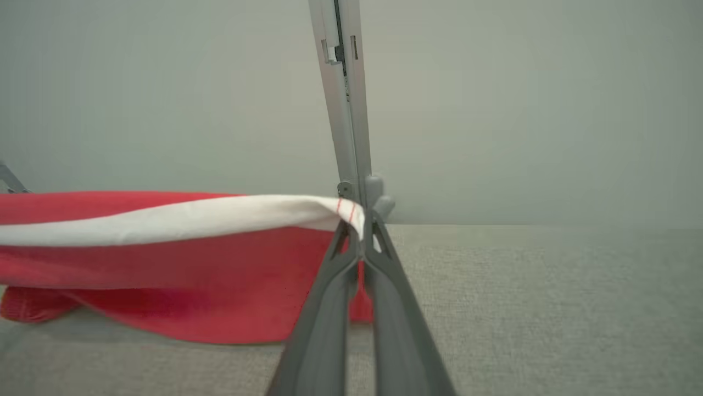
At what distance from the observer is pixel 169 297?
19.2 centimetres

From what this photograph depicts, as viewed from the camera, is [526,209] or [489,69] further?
[526,209]

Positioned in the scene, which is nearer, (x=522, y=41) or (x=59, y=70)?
(x=522, y=41)

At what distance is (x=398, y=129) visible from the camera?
502mm

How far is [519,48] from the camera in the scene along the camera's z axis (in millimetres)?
393

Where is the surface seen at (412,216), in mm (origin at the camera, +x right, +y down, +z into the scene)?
(140, 44, 618)

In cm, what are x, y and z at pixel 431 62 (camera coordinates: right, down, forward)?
(12.6, -21.3, 42.6)

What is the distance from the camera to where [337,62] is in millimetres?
444

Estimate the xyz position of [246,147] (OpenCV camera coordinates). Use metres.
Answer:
(-0.217, -0.104, 0.560)

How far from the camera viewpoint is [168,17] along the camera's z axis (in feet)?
1.413

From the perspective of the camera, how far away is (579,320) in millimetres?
176

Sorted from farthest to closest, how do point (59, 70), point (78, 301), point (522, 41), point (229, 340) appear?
point (59, 70) > point (522, 41) > point (78, 301) > point (229, 340)

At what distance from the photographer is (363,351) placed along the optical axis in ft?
0.569

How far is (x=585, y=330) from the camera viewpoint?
0.171m

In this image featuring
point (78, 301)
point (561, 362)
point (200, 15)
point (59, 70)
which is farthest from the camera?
point (59, 70)

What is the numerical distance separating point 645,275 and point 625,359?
0.281ft

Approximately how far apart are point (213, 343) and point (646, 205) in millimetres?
747

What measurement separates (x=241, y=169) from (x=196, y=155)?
104 mm

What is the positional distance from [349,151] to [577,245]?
1.278ft

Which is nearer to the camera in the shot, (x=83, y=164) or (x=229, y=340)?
(x=229, y=340)

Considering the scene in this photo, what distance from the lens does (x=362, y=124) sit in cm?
50.5

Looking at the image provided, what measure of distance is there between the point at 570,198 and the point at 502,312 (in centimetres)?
47.3

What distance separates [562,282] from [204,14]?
57.7 cm
